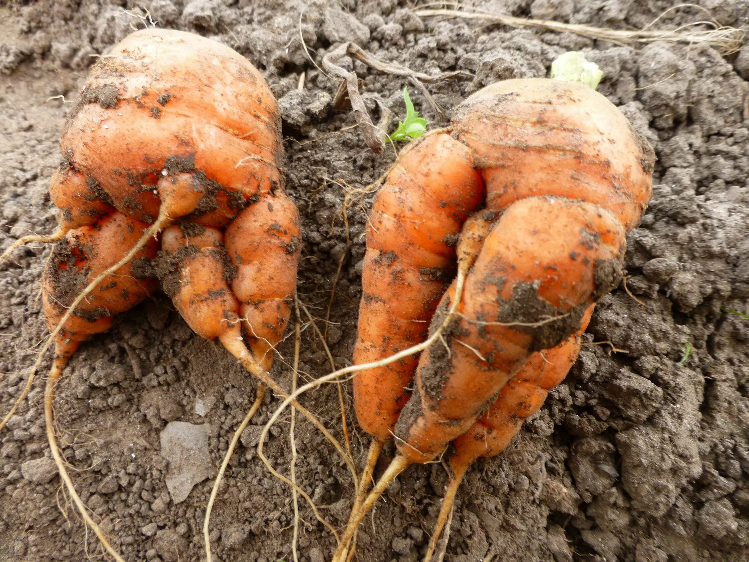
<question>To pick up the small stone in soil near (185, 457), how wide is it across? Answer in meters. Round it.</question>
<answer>0.02 meters.</answer>
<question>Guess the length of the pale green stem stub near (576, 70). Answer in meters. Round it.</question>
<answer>0.02 meters.</answer>
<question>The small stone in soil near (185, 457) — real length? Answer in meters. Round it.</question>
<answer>0.03 meters.</answer>
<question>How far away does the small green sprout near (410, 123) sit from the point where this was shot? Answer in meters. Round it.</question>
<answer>0.19 meters.</answer>
